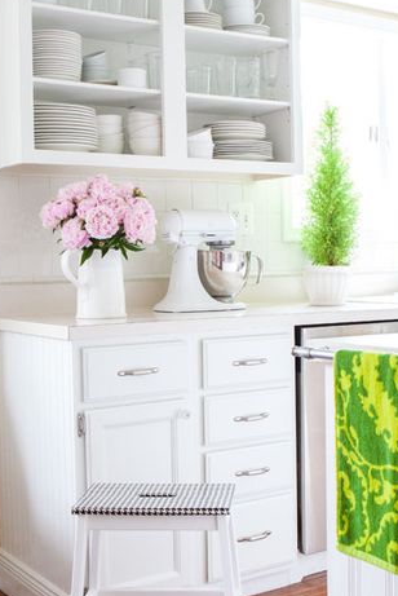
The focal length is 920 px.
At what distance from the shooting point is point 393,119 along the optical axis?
4456mm

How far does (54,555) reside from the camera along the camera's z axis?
9.26 feet

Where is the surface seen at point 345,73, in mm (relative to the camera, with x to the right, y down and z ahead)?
(686, -1053, 4246)

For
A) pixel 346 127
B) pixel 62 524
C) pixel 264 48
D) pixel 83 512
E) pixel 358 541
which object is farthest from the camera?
pixel 346 127

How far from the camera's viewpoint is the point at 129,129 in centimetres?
319

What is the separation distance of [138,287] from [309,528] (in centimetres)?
109

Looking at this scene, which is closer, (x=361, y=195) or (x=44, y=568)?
(x=44, y=568)

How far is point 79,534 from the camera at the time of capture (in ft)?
7.51

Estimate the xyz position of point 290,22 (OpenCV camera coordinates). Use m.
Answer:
(0.35, -1.06, 3.48)

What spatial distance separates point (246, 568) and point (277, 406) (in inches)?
20.9

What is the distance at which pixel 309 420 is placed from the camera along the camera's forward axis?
3.14 m

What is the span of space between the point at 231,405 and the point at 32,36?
1.36 metres

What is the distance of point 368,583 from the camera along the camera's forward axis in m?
1.74

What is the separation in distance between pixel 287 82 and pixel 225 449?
1.45 metres

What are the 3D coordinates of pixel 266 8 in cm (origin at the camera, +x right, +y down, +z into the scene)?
(27, -115, 360)

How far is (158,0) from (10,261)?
3.43 feet

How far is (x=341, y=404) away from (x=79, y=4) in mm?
1927

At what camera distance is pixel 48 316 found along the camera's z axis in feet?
10.5

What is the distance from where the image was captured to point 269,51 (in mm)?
3586

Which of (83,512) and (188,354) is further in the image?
(188,354)

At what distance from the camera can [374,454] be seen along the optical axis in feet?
5.46

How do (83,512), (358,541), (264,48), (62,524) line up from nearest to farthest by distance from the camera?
(358,541) → (83,512) → (62,524) → (264,48)

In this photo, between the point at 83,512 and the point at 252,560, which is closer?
the point at 83,512
